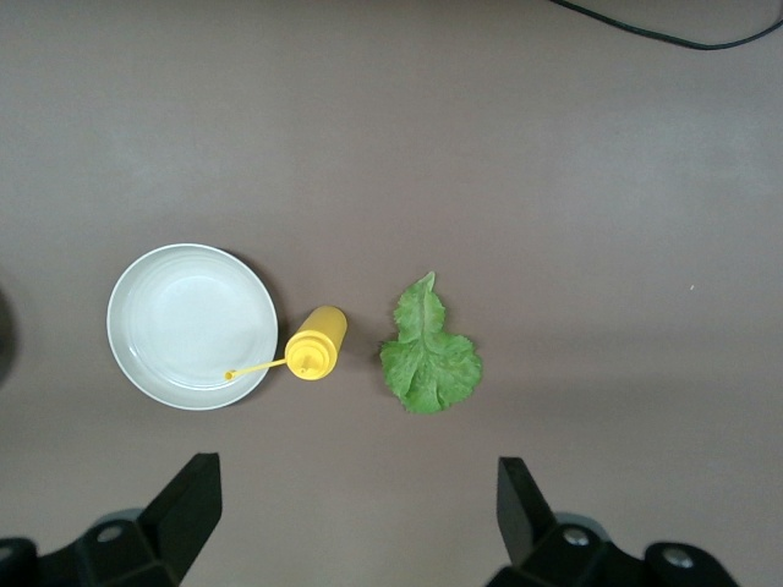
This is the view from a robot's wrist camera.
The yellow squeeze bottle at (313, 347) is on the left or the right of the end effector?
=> left
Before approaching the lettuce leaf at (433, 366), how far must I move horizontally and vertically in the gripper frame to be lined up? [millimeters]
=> right 62 and down 73
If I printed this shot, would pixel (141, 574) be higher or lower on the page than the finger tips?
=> lower
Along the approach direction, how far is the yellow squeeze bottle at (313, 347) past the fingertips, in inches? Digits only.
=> 10.4
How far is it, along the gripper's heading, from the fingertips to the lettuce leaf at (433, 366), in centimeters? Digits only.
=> 40.3
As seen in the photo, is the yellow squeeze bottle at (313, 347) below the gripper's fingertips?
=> no
